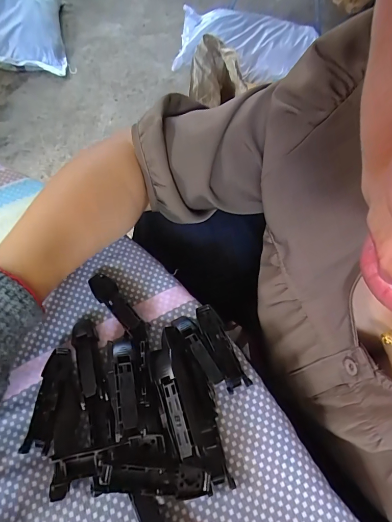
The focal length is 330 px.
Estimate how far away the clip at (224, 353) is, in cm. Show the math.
Endpoints: (200, 307), (240, 385)
Physical size ≈ 6.9 cm
Apparent size = √((240 − 200)² + (385 − 307)²) = 88 px
Distance from the camera = focal length × physical size ÷ apparent size = 330 × 6.9 ÷ 88 = 25.9 cm
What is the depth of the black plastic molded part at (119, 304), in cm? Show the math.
Endpoints: (95, 274), (142, 340)
Physical size ≈ 6.6 cm
Apparent size = √((142 − 95)² + (340 − 274)²) = 81 px
Distance from the camera = focal length × physical size ÷ apparent size = 330 × 6.6 ÷ 81 = 26.9 cm
